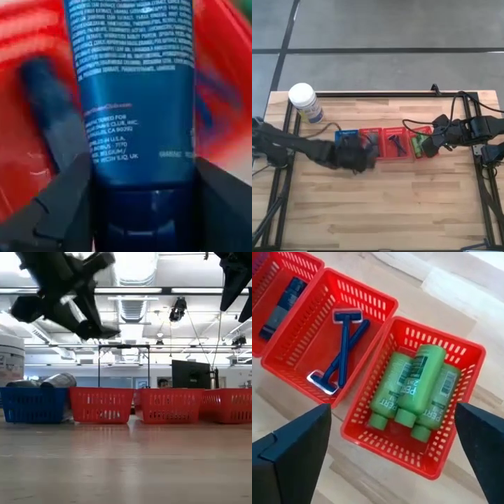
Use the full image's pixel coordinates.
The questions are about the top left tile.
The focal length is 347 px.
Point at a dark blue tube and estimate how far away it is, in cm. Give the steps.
Location: (129, 75)
Endpoints: (81, 99), (194, 94)
Apparent span = √((194 - 81)² + (99 - 94)²) = 113 px
Real span ≈ 2.9 cm
Distance from the camera = focal length · real span / apparent span = 347 · 2.9 / 113 = 8.9 cm
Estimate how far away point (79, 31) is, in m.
0.090
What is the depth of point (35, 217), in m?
0.067
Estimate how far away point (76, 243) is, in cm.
7.1
